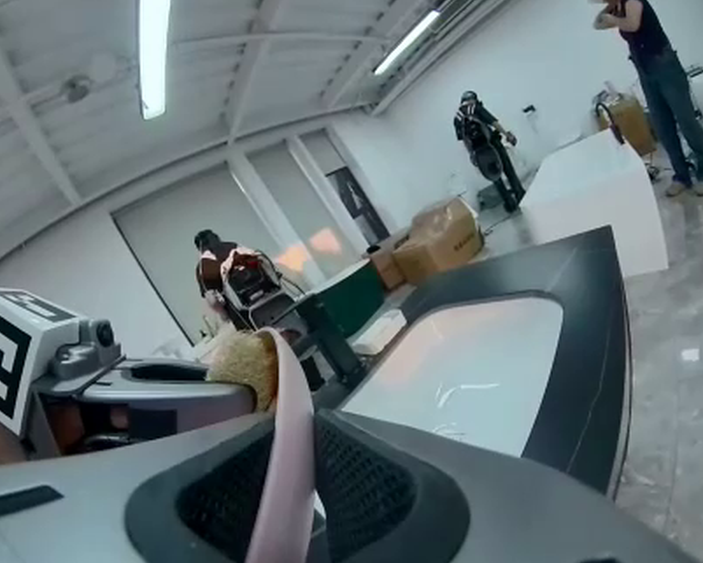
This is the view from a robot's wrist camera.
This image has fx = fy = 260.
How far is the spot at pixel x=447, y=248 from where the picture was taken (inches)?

104.8 in

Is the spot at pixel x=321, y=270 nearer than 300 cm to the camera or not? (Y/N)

N

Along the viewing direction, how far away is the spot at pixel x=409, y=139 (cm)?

472.4 cm

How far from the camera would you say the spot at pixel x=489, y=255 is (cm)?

267.9 cm

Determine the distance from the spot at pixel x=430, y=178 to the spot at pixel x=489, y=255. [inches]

109.7 in

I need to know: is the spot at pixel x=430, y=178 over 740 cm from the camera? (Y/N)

N

